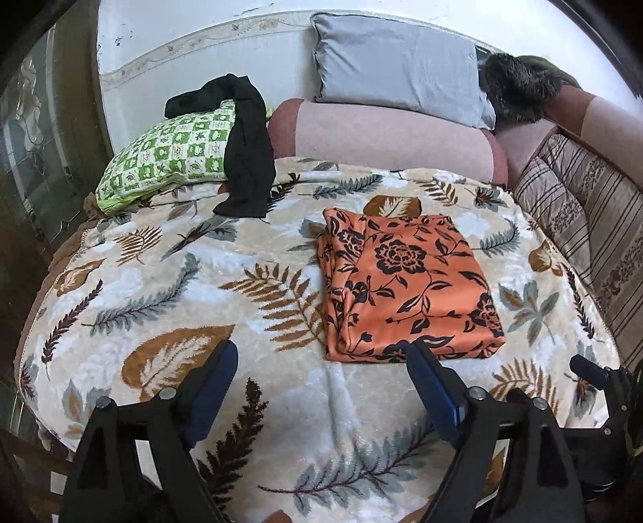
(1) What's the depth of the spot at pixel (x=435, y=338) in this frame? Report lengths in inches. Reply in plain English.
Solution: 9.7 in, roughly.
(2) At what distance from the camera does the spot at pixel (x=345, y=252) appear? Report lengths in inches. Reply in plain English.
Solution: About 13.0 in from the camera.
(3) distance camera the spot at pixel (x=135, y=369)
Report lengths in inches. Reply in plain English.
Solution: About 9.5 in from the camera.
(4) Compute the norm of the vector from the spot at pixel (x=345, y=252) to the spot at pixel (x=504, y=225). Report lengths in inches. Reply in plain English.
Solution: Best guess: 19.2 in.
